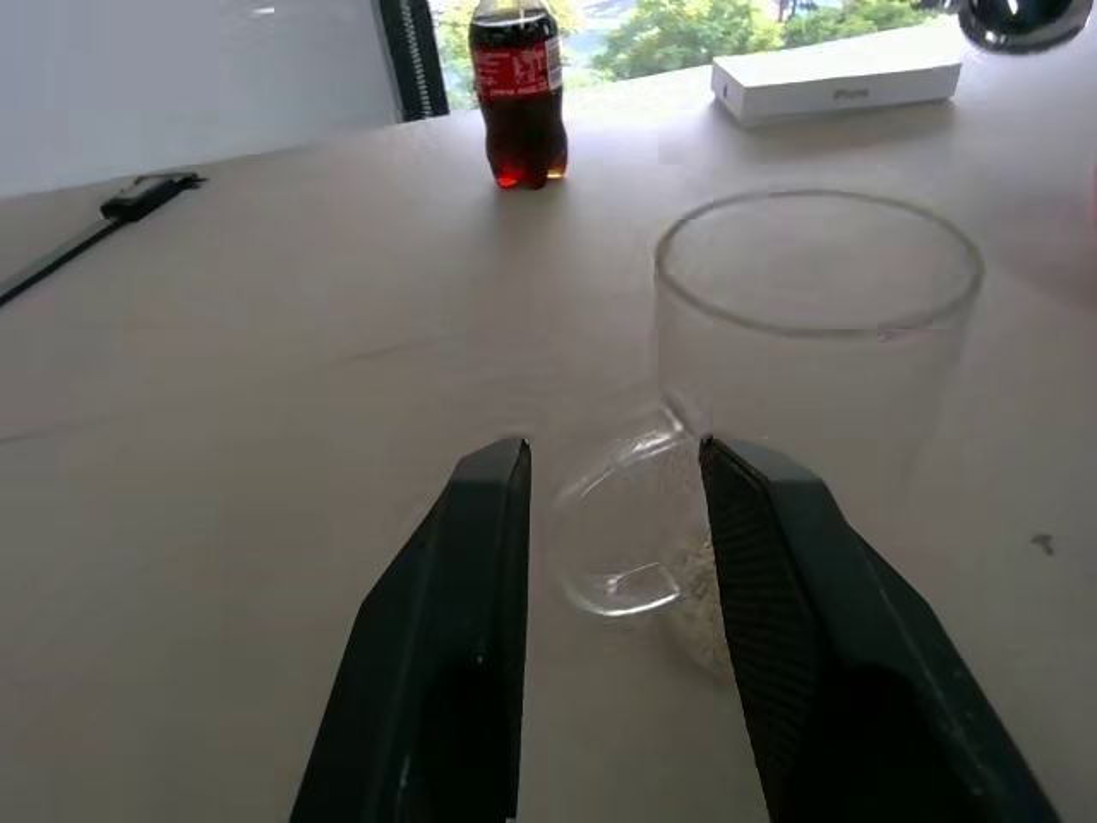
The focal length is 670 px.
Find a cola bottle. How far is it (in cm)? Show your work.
Pixel: (511, 33)
Edges: (477, 96), (561, 90)
Span in the image = √((561 − 477)² + (96 − 90)²) = 84 px
Actual span ≈ 5.6 cm
Depth = focal length × actual span ÷ span in the image = 670 × 5.6 ÷ 84 = 44.7 cm
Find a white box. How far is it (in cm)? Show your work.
Pixel: (847, 84)
Edges: (717, 97), (960, 56)
Span in the image = √((960 − 717)² + (97 − 56)²) = 246 px
Actual span ≈ 19.0 cm
Depth = focal length × actual span ÷ span in the image = 670 × 19.0 ÷ 246 = 51.7 cm
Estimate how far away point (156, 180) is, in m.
0.547
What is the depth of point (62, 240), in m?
0.500
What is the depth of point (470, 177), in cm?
50.4
